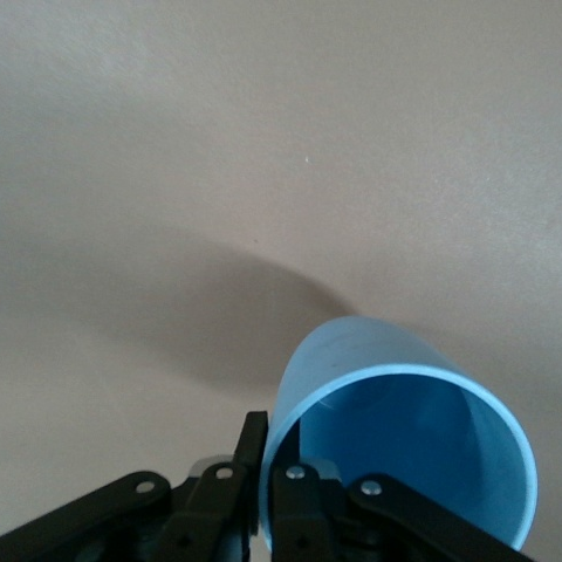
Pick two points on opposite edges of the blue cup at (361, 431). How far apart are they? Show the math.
Physical span ≈ 6.6 cm
Edge pixels: (271, 430), (525, 434)
Apparent span = √((525 − 271)² + (434 − 430)²) = 254 px
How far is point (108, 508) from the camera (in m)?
0.104
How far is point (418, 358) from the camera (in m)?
0.128
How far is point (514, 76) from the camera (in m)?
0.208
